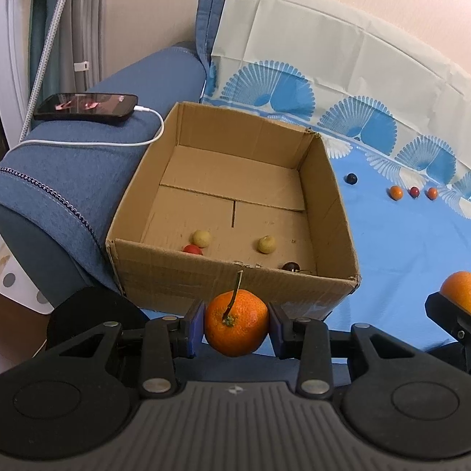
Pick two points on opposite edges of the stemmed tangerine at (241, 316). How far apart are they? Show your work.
True size ≈ 3.4 cm
Edges: (212, 347), (259, 298)
Size in pixels = √((259 − 212)² + (347 − 298)²) = 68 px
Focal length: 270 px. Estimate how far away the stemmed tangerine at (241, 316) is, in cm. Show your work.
Depth = focal length × true size / size in pixels = 270 × 3.4 / 68 = 13.5 cm
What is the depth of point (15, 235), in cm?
24.1
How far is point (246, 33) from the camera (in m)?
0.581
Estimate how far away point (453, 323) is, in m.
0.123
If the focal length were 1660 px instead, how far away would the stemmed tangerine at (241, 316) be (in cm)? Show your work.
Depth = focal length × true size / size in pixels = 1660 × 3.4 / 68 = 83.0 cm
